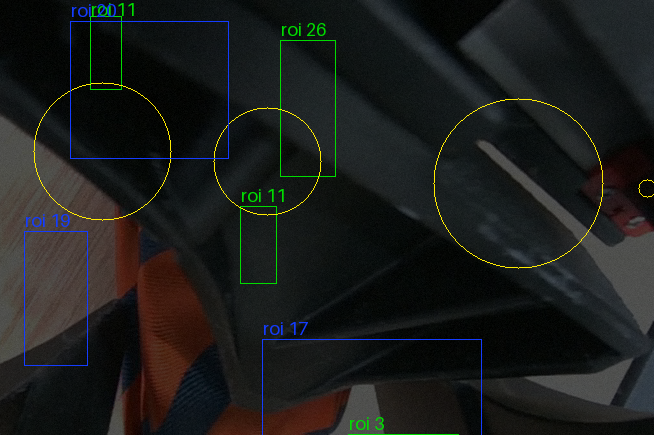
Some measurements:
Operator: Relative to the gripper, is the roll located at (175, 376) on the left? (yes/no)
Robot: yes
